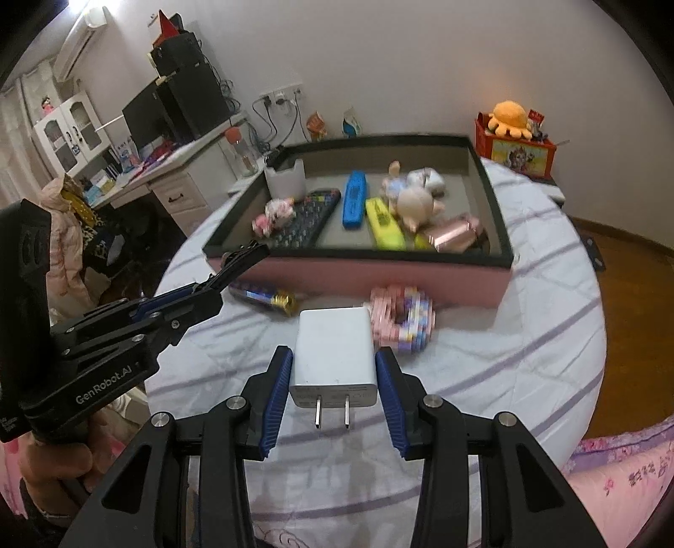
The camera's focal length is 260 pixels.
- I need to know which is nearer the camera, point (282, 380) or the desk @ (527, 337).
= point (282, 380)
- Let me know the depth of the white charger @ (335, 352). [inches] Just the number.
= 4.5
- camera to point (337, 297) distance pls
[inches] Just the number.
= 9.3
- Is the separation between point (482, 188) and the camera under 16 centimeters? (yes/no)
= No.
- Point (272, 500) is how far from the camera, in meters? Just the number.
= 0.136
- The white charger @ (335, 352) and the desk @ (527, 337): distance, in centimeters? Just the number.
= 16.1
